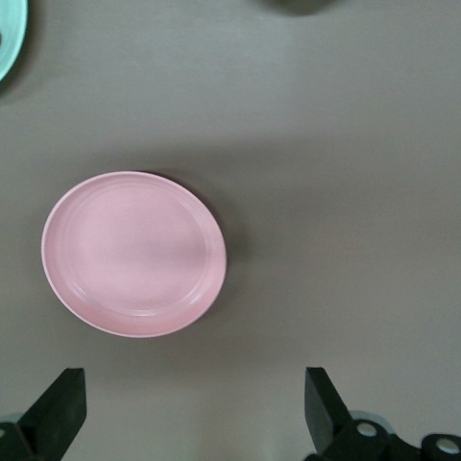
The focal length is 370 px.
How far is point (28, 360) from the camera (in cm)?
47.2
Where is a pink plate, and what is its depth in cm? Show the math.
Location: (134, 247)
Edge pixels: (41, 254), (225, 254)
Size in pixels = 225 − 41 = 184 px
Actual size ≈ 19.6 cm
Distance from the camera = focal length × actual size / size in pixels = 370 × 19.6 / 184 = 39.4 cm
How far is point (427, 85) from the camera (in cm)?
37.0
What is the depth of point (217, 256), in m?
0.411
